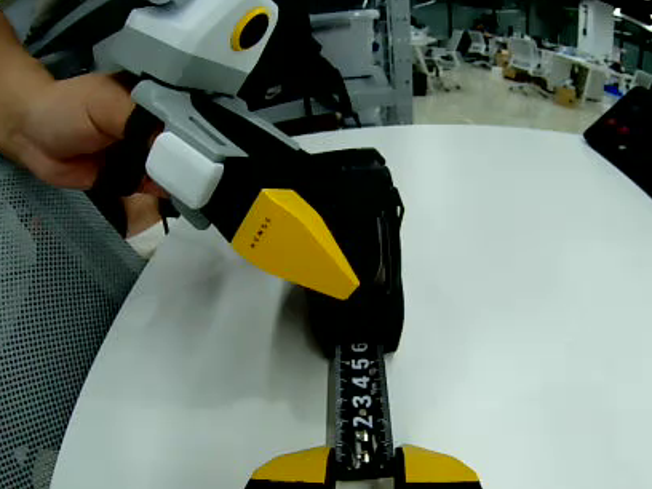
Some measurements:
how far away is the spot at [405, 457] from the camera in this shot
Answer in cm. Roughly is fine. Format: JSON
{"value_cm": 8}
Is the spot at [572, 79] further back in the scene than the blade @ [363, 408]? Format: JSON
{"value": true}
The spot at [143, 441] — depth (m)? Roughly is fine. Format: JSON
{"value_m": 0.14}
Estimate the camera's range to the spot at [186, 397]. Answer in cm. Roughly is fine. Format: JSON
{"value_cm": 16}
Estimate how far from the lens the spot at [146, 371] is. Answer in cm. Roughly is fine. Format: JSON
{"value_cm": 18}
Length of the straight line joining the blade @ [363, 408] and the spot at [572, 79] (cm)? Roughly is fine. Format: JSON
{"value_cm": 467}
